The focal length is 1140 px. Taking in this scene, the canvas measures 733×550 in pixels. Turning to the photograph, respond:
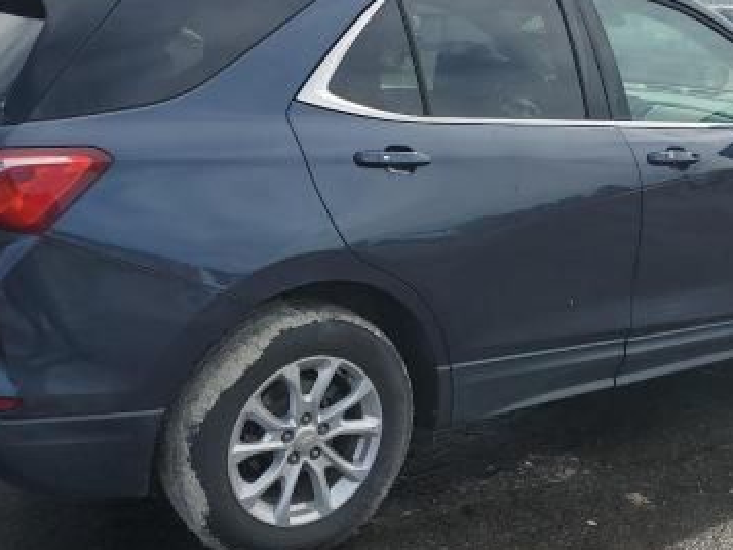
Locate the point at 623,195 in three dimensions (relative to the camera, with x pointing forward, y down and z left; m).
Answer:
(3.77, -0.26, -0.85)

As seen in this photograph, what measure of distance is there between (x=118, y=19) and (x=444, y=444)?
207cm

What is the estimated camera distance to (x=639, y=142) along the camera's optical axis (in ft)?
12.6

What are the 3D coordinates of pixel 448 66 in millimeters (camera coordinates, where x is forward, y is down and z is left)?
(3538, -651, -257)

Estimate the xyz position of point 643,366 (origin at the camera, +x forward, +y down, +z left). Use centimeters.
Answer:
(404, 32, -98)

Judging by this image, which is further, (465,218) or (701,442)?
(701,442)

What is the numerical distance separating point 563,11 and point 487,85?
1.52ft

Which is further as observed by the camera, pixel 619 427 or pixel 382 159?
pixel 619 427

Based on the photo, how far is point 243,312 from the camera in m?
3.06

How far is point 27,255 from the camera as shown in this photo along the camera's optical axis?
2806mm

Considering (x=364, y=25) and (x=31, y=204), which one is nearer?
(x=31, y=204)

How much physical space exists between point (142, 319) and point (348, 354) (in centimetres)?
63

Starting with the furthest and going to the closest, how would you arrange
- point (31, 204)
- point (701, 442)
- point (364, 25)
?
1. point (701, 442)
2. point (364, 25)
3. point (31, 204)

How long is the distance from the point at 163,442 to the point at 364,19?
1359 mm

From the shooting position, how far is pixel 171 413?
3.06 meters

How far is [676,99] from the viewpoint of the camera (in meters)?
4.17

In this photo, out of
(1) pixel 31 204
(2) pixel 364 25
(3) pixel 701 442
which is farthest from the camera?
(3) pixel 701 442

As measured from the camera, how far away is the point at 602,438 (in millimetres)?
4379

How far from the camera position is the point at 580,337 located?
3.81 meters

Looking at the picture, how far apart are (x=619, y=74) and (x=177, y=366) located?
1.89 meters

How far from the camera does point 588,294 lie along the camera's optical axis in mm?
3767

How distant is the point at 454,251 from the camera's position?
3400mm

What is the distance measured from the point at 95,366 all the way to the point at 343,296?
0.77 metres
